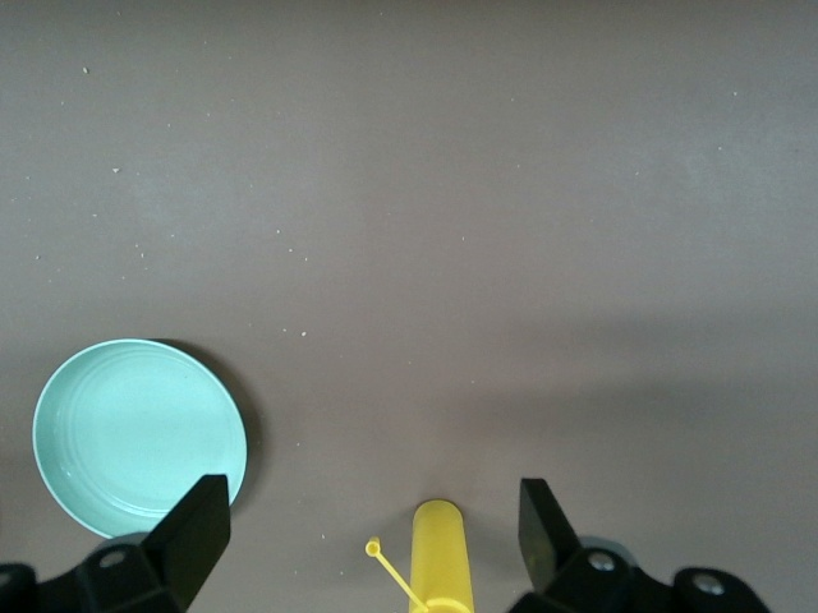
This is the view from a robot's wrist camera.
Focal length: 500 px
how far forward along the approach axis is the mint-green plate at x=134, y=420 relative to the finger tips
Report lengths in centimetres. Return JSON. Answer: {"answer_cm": 29.9}
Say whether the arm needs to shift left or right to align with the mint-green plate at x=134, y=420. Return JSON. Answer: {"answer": "left"}
